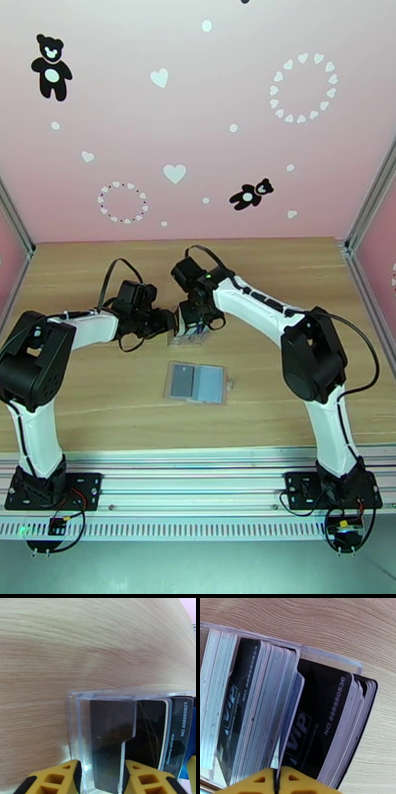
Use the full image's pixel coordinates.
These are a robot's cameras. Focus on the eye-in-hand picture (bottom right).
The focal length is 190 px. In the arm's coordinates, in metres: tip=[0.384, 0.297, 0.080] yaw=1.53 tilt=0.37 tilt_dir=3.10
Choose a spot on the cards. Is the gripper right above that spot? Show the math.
Cards: pixel (245, 705)
Where the gripper would land: (277, 727)
Error right in the picture ≈ -0.016 m
Error up in the picture ≈ 0.036 m
Picture right, in the arm's axes = (cos(yaw), sin(yaw)) = (cos(1.53), sin(1.53)) = (0.041, 0.999)
Picture up, in the arm's axes = (-sin(yaw), cos(yaw)) = (-0.999, 0.041)
Move = error right × picture right + error up × picture up = -0.016 × (0.041, 0.999) + 0.036 × (-0.999, 0.041) = (-0.037, -0.015) m
Target = tip + move = (0.384, 0.297) + (-0.037, -0.015) = (0.347, 0.282) m
Distance to move = √((-0.037)² + (-0.015)²) = 0.040 m
Lined up (within 0.02 m)? 0.040 ≥ 0.02, so no
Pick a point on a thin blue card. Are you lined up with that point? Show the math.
Thin blue card: pixel (291, 714)
Where the gripper would land: (277, 727)
Error right in the picture ≈ 0.006 m
Error up in the picture ≈ 0.033 m
Picture right, in the arm's axes = (cos(yaw), sin(yaw)) = (cos(1.53), sin(1.53)) = (0.041, 0.999)
Picture up, in the arm's axes = (-sin(yaw), cos(yaw)) = (-0.999, 0.041)
Move = error right × picture right + error up × picture up = 0.006 × (0.041, 0.999) + 0.033 × (-0.999, 0.041) = (-0.033, 0.007) m
Target = tip + move = (0.384, 0.297) + (-0.033, 0.007) = (0.351, 0.304) m
Distance to move = √((-0.033)² + 0.007²) = 0.034 m
Lined up (within 0.02 m)? 0.034 ≥ 0.02, so no
